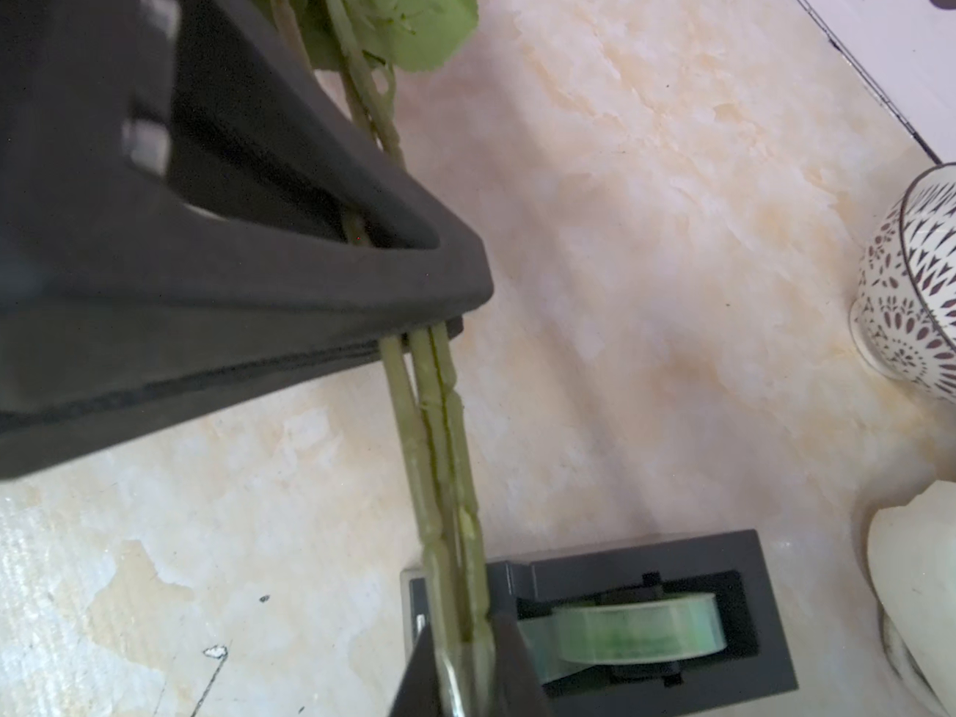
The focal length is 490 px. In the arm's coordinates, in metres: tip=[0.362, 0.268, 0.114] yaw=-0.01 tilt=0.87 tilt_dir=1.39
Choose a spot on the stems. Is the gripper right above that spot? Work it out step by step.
Stems: pixel (438, 478)
Spot straight below the gripper: (473, 649)
Offset right in the picture ≈ -0.010 m
Offset up in the picture ≈ 0.027 m
Picture right, in the arm's axes = (cos(yaw), sin(yaw)) = (cos(-0.01), sin(-0.01)) = (1.000, -0.010)
Picture up, in the arm's axes = (-sin(yaw), cos(yaw)) = (0.010, 1.000)
Move = offset right · picture right + offset up · picture up = -0.010 · (1.000, -0.010) + 0.027 · (0.010, 1.000) = (-0.010, 0.027) m
Goal = tip + move = (0.362, 0.268) + (-0.010, 0.027) = (0.352, 0.295) m
Length of the move = √((-0.010)² + 0.027²) = 0.029 m
Lined up (within 0.02 m)? 0.029 ≥ 0.02, so no
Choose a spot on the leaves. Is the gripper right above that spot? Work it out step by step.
Leaves: pixel (417, 14)
Spot straight below the gripper: (473, 649)
Offset right in the picture ≈ -0.019 m
Offset up in the picture ≈ 0.140 m
Picture right, in the arm's axes = (cos(yaw), sin(yaw)) = (cos(-0.01), sin(-0.01)) = (1.000, -0.010)
Picture up, in the arm's axes = (-sin(yaw), cos(yaw)) = (0.010, 1.000)
Move = offset right · picture right + offset up · picture up = -0.019 · (1.000, -0.010) + 0.140 · (0.010, 1.000) = (-0.018, 0.140) m
Goal = tip + move = (0.362, 0.268) + (-0.018, 0.140) = (0.344, 0.408) m
Length of the move = √((-0.018)² + 0.140²) = 0.141 m
Lined up (within 0.02 m)? 0.141 ≥ 0.02, so no
